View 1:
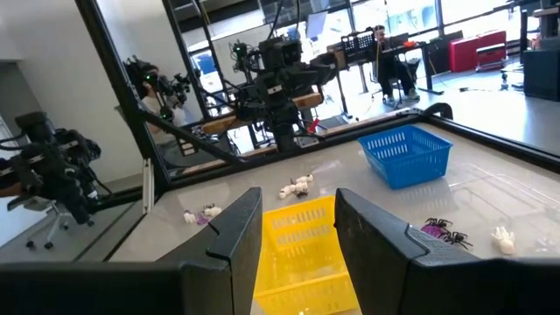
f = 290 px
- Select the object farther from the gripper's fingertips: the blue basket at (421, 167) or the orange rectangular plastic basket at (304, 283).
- the blue basket
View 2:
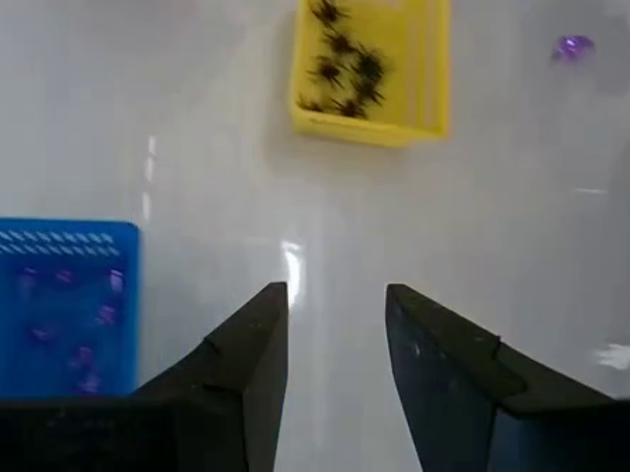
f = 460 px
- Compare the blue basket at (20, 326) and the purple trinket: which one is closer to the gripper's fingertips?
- the blue basket
